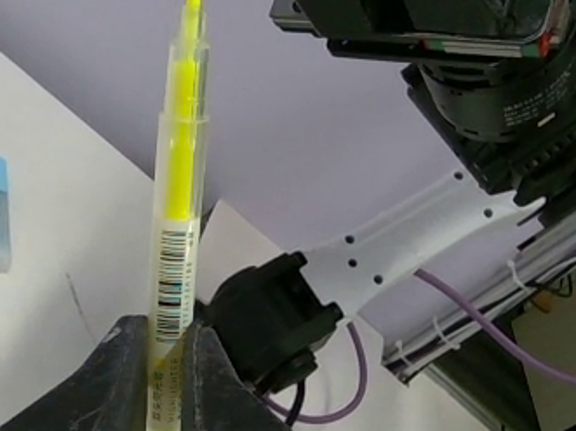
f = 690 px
Operator: Give me the depth of the point at (251,428).
Robot: ~86 millimetres
Operator: which of the point at (509,33) and the point at (336,294) does the camera see from farther away
Robot: The point at (336,294)
Operator: Is the point at (488,23) nearer to the camera than the point at (82,11), or the other way round?
Robot: The point at (488,23)
